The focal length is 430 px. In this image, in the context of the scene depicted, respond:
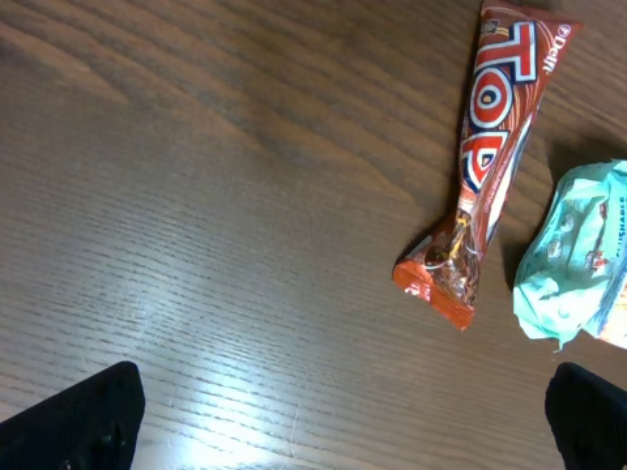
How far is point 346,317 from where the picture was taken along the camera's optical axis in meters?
0.26

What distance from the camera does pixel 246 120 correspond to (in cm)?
23.0

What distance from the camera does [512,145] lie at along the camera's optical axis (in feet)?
0.72

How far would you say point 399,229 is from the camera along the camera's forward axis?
25.1 centimetres

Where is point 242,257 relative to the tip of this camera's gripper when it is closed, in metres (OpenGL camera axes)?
(-0.046, 0.021, -0.150)

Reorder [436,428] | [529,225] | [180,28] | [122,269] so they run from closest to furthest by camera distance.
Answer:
[180,28], [122,269], [529,225], [436,428]

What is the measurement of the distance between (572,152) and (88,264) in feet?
0.96

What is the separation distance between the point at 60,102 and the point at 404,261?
199 mm

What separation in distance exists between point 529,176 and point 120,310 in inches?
9.96

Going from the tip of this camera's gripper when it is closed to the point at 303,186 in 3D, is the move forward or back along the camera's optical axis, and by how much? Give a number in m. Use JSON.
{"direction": "forward", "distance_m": 0.145}

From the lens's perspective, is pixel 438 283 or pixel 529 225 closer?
pixel 438 283

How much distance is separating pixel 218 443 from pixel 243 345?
67 mm

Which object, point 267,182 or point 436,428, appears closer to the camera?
point 267,182

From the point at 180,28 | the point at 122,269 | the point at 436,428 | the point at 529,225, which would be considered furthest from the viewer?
the point at 436,428

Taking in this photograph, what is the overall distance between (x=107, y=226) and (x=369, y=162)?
14.6 cm

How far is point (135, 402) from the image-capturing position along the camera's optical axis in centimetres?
9.6

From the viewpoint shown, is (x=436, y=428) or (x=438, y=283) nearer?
(x=438, y=283)

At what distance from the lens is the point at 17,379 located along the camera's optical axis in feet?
0.80

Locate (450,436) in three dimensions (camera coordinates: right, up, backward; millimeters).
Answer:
(94, -139, -285)

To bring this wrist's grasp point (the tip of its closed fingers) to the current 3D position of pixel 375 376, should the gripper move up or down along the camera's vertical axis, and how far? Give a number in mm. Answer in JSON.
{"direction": "down", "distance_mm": 57}

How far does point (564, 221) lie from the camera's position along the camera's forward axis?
9.57 inches

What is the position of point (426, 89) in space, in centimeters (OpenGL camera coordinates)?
(6.4, 8.3, -23.6)

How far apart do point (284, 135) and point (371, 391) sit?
0.17 m

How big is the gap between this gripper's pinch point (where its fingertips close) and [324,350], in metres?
0.17

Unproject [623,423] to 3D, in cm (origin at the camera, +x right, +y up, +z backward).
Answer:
(5.1, -3.1, -6.6)

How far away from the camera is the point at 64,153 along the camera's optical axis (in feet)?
0.74

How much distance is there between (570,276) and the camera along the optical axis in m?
0.23
